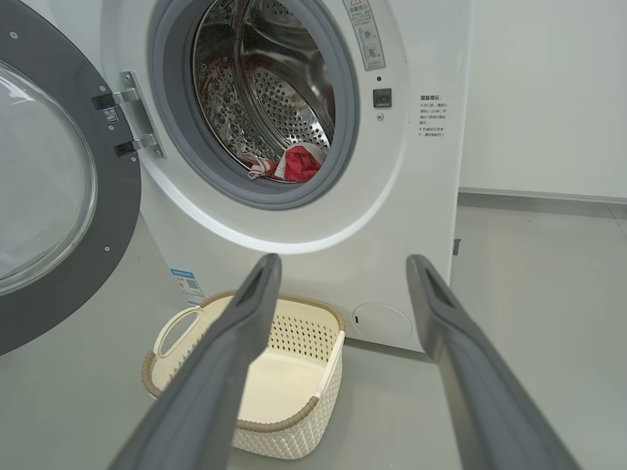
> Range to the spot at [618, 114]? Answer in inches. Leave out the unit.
26.9
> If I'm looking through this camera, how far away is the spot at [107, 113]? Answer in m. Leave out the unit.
0.448
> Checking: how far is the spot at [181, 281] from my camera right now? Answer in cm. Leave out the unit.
69.0
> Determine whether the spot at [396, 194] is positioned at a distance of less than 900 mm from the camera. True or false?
True.
